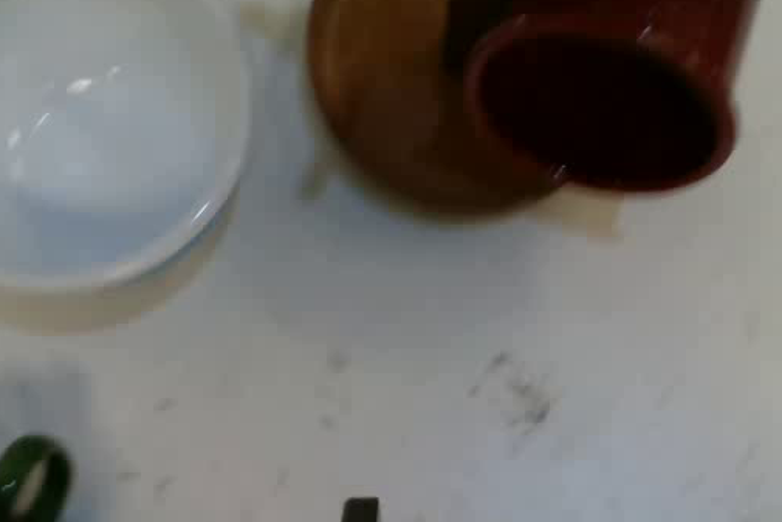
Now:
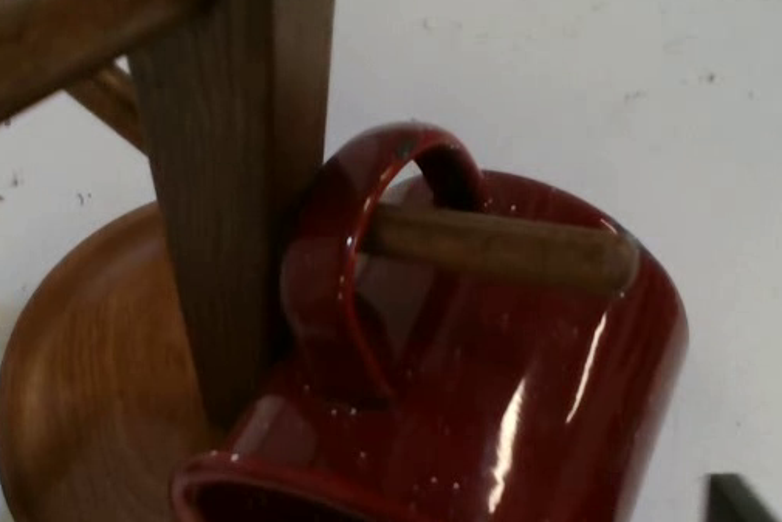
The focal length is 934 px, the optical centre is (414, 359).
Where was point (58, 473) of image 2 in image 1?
[354, 114]
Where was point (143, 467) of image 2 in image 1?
[406, 105]
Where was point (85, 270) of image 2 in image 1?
out of view
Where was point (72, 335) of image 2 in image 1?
[344, 22]
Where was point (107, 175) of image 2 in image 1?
out of view
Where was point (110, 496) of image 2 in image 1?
[389, 126]
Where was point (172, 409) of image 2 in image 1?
[417, 65]
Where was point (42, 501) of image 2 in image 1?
[349, 133]
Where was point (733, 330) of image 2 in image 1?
out of view
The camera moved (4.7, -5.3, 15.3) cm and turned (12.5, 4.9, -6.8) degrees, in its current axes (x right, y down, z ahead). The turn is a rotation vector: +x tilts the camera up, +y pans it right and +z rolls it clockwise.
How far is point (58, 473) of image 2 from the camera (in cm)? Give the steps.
Match in image 1: (354, 114)
Lens distortion: small
With the camera's turn undone = (354, 114) rotated by (-12.5, -4.9, 6.8) degrees = (293, 312)
Shift in x = 293 - 58 = 235 px
Pixels from centre = 293 - 414 = -121 px
Depth = (focal length × move right - pixels from centre × move ahead) / shift = (934 × 4.7 - (-121) × 15.3) / 235 = (4389.8 - (-1851.3)) / 235 = 6241.1 / 235 = 26.6 cm
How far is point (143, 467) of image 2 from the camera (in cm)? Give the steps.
Match in image 1: (406, 105)
Lens distortion: small
With the camera's turn undone = (406, 105) rotated by (-12.5, -4.9, 6.8) degrees = (345, 310)
Shift in x = 345 - 143 = 202 px
Pixels from centre = 345 - 414 = -69 px
Depth = (focal length × move right - pixels from centre × move ahead) / shift = (934 × 4.7 - (-69) × 15.3) / 202 = (4389.8 - (-1055.7)) / 202 = 5445.5 / 202 = 27.0 cm
